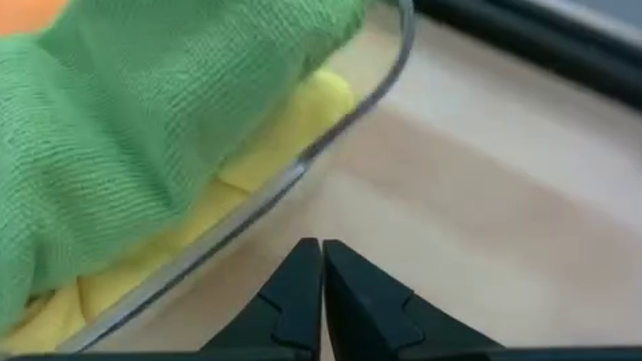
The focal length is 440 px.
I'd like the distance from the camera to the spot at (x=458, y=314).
0.194 meters.
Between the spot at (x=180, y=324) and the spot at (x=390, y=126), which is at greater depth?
The spot at (x=390, y=126).
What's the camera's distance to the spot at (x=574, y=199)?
0.211 meters.
